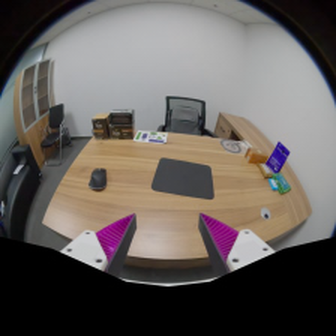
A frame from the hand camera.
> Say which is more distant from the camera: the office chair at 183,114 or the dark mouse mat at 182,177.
the office chair
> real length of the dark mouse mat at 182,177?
10.1 inches
